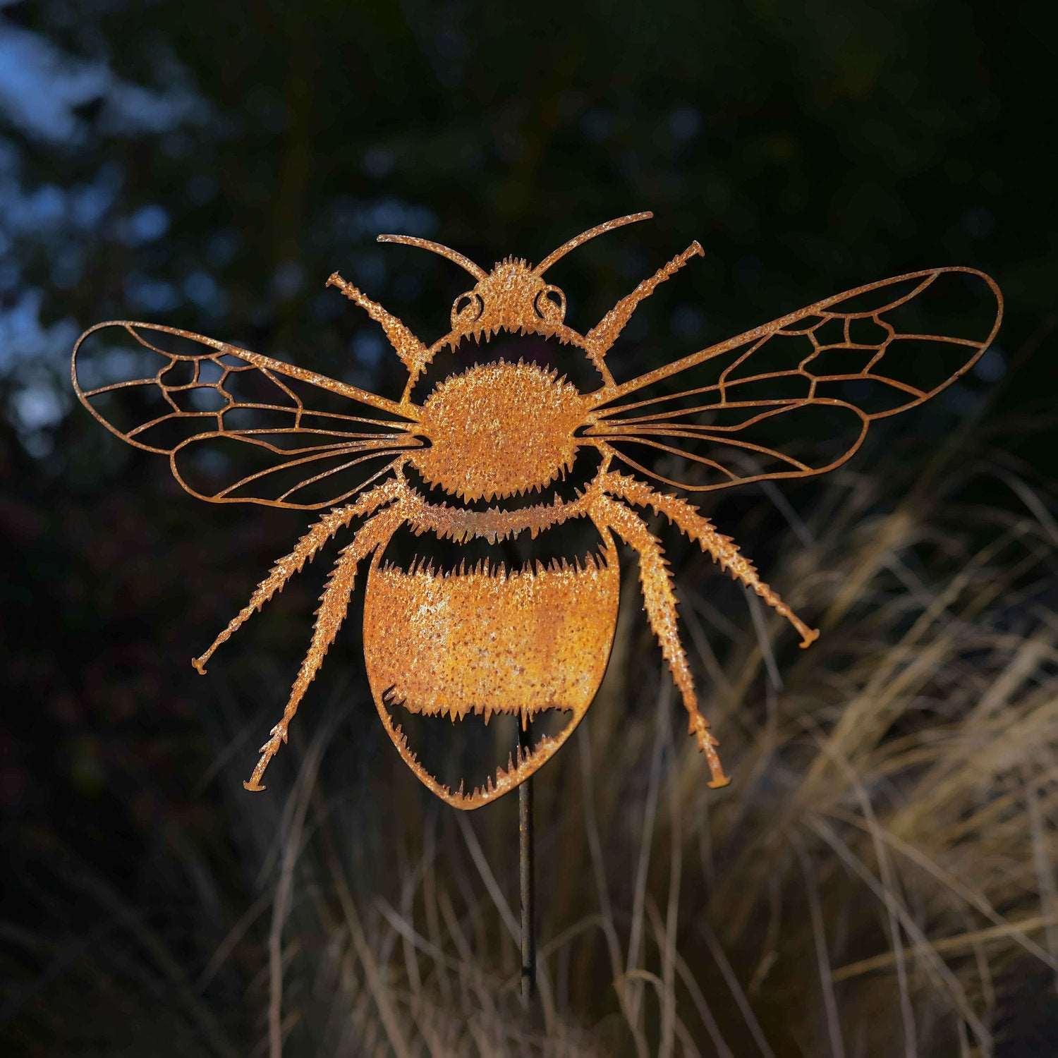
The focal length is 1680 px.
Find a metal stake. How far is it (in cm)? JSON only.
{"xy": [527, 875], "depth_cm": 61.3}
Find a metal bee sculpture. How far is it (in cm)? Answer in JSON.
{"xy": [516, 479], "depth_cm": 61.0}
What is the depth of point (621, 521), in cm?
60.6
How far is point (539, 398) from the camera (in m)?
0.612
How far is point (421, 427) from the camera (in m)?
0.622
